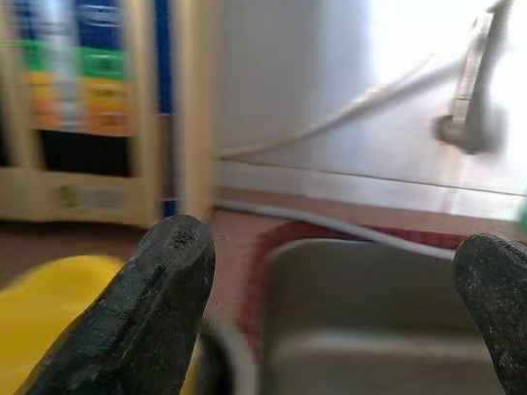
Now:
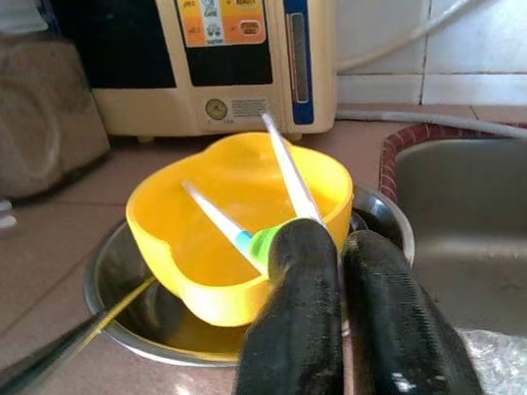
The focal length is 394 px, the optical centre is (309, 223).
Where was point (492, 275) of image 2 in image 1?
[361, 373]
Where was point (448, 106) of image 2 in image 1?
[326, 202]
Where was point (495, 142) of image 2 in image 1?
[365, 246]
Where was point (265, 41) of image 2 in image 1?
[130, 135]
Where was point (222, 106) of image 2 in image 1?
[73, 194]
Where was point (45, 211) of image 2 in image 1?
out of view
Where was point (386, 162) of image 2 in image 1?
[255, 266]
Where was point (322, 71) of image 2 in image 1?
[192, 170]
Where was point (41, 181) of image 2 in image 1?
out of view
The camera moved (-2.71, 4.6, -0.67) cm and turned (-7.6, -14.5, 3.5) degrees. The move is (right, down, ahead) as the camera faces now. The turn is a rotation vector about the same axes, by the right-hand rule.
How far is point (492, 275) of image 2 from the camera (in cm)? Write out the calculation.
In image 1: (361, 373)
Lens distortion: small
Without the rotation = (361, 373) rotated by (7.6, 14.5, -3.5) degrees = (472, 317)
Shift in y = 317 − 275 = 42 px
Pixels from centre = 317 − 223 = 94 px
Depth = (focal length × move down − pixels from centre × move ahead) ÷ shift = (394 × 4.6 − 94 × (-0.67)) ÷ 42 = (1812.4 − (-62.98)) ÷ 42 = 1875.38 ÷ 42 = 44.7 cm
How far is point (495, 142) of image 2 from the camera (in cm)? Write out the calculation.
In image 1: (365, 246)
Lens distortion: small
Without the rotation = (365, 246) rotated by (7.6, 14.5, -3.5) degrees = (473, 186)
Shift in y = 186 − 142 = 44 px
Pixels from centre = 186 − 223 = -37 px
Depth = (focal length × move down − pixels from centre × move ahead) ÷ shift = (394 × 4.6 − (-37) × (-0.67)) ÷ 44 = (1812.4 − 24.79) ÷ 44 = 1787.61 ÷ 44 = 40.6 cm
